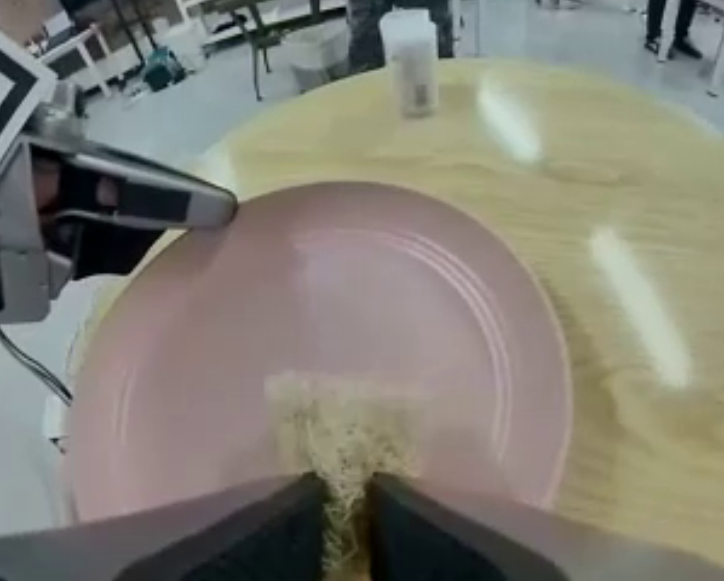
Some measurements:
Question: Depth to the spot at pixel (209, 76), please.
Answer: 286.3 centimeters

Question: Depth to the spot at pixel (633, 177), please.
Answer: 23.8 centimeters

Question: Depth to the spot at pixel (454, 231), please.
Answer: 20.3 centimeters

Question: Depth to the spot at pixel (650, 49), please.
Answer: 209.1 centimeters

Question: Depth to the spot at pixel (337, 282), please.
Answer: 21.5 centimeters

Question: Depth to the spot at pixel (502, 420), please.
Answer: 15.2 centimeters

Question: Depth of the spot at pixel (485, 378) from the viewer?
Answer: 16.7 centimeters

